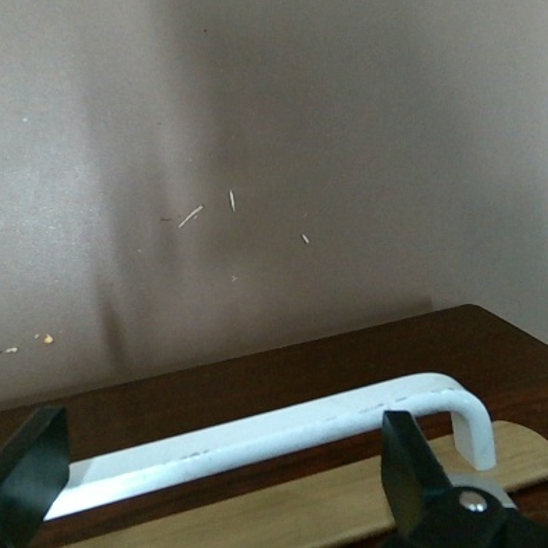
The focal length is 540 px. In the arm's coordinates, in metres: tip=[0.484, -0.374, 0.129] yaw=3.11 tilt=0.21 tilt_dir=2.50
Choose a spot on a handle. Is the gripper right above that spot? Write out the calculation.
Handle: pixel (296, 437)
Where the gripper would land: (224, 424)
Offset right in the picture ≈ 0.021 m
Offset up in the picture ≈ -0.002 m
Picture right, in the arm's axes = (cos(yaw), sin(yaw)) = (cos(3.11), sin(3.11)) = (-1.000, 0.032)
Picture up, in the arm's axes = (-sin(yaw), cos(yaw)) = (-0.032, -1.000)
Move = offset right * picture right + offset up * picture up = 0.021 * (-1.000, 0.032) + (-0.002) * (-0.032, -1.000) = (-0.021, 0.003) m
Goal = tip + move = (0.484, -0.374) + (-0.021, 0.003) = (0.463, -0.371) m
Length of the move = sqrt((-0.021)^2 + 0.003^2) = 0.021 m
Lined up (within 0.02 m)? 0.021 >= 0.02, so no
